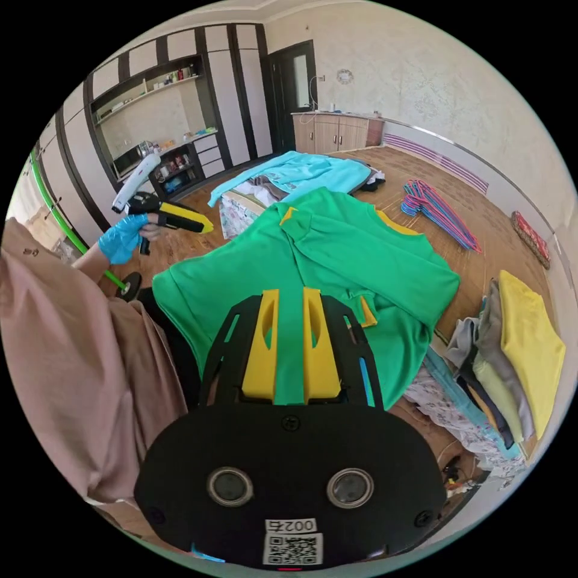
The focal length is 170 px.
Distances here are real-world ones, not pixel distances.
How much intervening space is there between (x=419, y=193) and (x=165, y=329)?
3.360 feet

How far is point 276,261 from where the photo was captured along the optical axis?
42.7 centimetres

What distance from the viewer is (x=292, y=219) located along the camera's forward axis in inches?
17.69

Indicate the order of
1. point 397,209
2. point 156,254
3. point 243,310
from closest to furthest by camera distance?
point 243,310, point 397,209, point 156,254

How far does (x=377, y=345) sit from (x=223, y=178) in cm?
338.8

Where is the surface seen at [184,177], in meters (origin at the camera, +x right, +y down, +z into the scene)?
(-1.888, -2.026, 2.224)

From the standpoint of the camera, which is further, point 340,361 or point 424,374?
point 424,374

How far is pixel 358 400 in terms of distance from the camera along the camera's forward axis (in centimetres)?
5.5

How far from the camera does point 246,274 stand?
1.254ft

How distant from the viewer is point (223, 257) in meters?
0.392

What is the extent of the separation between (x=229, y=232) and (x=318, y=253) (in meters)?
0.851

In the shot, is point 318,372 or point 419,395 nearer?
point 318,372

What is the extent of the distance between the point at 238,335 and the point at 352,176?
806mm

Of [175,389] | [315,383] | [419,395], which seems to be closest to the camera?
[315,383]

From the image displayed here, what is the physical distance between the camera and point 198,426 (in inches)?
1.58

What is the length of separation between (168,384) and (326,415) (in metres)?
0.267

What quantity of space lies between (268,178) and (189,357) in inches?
30.73

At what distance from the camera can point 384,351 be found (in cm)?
27.5

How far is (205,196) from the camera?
7.111ft

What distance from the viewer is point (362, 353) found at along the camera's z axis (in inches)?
2.87

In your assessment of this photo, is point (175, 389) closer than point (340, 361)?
No

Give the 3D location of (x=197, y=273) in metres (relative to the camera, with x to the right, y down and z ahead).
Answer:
(-0.211, -0.044, 0.344)

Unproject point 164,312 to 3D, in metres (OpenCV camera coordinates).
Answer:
(-0.243, 0.037, 0.268)
